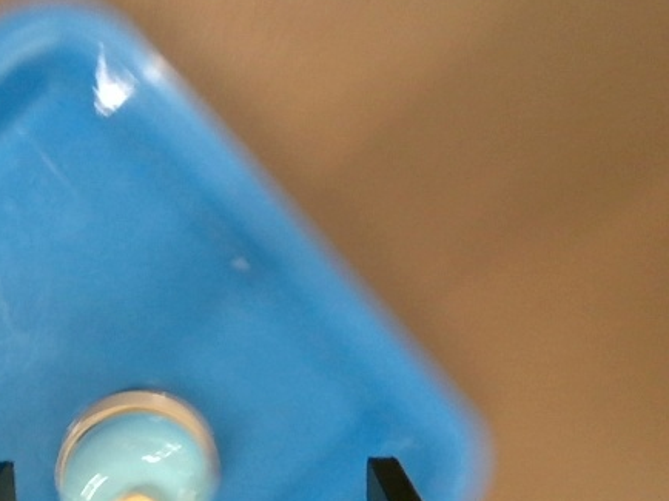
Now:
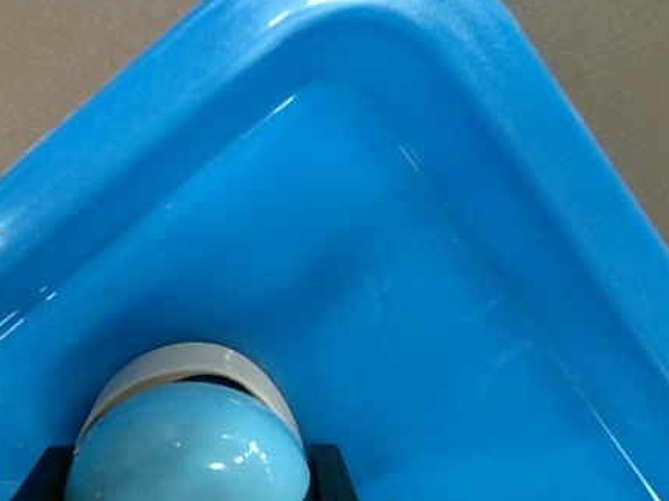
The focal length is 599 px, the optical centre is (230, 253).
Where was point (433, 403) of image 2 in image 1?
[155, 288]
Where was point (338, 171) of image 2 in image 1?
[76, 147]
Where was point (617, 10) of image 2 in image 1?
[229, 49]
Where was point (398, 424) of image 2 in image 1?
[135, 304]
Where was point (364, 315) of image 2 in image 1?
[104, 234]
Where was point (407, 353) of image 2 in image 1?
[134, 257]
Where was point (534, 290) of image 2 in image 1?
[198, 211]
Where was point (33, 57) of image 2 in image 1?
out of view
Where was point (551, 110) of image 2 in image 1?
[162, 103]
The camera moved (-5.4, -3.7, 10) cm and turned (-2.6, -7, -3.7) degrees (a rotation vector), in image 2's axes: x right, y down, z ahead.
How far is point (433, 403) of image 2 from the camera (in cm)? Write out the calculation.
In image 1: (155, 288)
Lens distortion: small
With the camera's turn undone = (155, 288) rotated by (2.6, 7, 3.7) degrees = (227, 258)
Shift in x = 227 − 433 = -206 px
Pixels from centre = 227 − 230 = -3 px
Depth = (focal length × move right − pixels from centre × move ahead) ÷ shift = (599 × (-5.4) − (-3) × 10) ÷ (-206) = (-3234.6 − (-30)) ÷ (-206) = -3204.6 ÷ (-206) = 15.6 cm
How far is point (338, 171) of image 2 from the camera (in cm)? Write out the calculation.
In image 1: (76, 147)
Lens distortion: small
With the camera's turn undone = (76, 147) rotated by (2.6, 7, 3.7) degrees = (159, 114)
Shift in x = 159 − 338 = -179 px
Pixels from centre = 159 − 230 = -71 px
Depth = (focal length × move right − pixels from centre × move ahead) ÷ shift = (599 × (-5.4) − (-71) × 10) ÷ (-179) = (-3234.6 − (-710)) ÷ (-179) = -2524.6 ÷ (-179) = 14.1 cm
